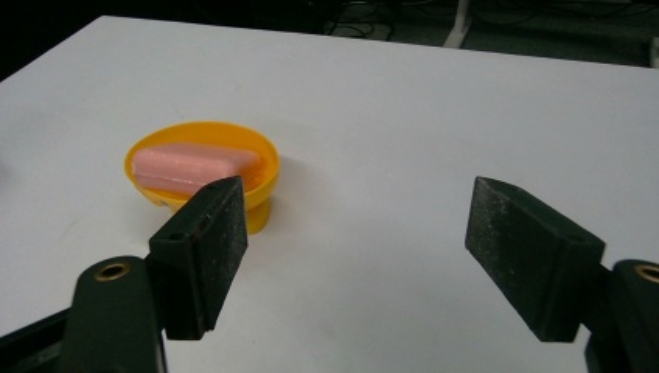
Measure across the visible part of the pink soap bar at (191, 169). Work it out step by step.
Real size: about 8.1 cm
Opposite edges: (132, 169), (254, 169)
Size in pixels = 254 - 132 = 122 px
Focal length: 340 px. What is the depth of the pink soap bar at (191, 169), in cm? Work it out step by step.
Depth = focal length * real size / size in pixels = 340 * 8.1 / 122 = 22.6 cm
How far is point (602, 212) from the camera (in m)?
0.239
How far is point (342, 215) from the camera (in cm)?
26.6
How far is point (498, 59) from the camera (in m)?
0.356
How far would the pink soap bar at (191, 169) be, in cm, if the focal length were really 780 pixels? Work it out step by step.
Depth = focal length * real size / size in pixels = 780 * 8.1 / 122 = 51.8 cm
